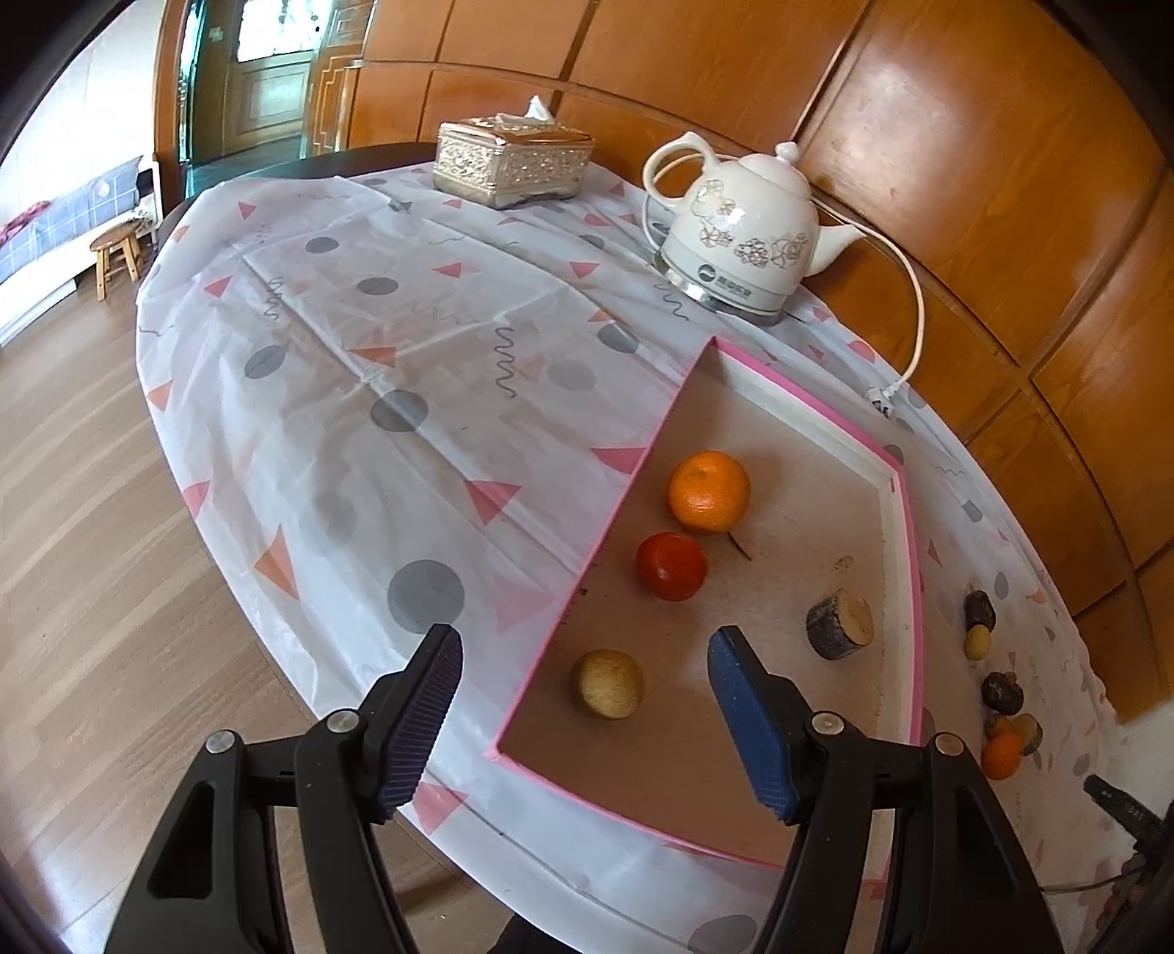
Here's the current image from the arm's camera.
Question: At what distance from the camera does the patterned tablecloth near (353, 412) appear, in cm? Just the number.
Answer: 20.4

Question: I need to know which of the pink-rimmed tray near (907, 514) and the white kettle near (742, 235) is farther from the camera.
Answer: white kettle

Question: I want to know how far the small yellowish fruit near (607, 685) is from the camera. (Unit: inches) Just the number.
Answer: 5.7

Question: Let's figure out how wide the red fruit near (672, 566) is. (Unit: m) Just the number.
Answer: 0.030

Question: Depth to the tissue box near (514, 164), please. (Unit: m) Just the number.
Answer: 0.379

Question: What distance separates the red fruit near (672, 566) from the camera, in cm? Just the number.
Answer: 18.0

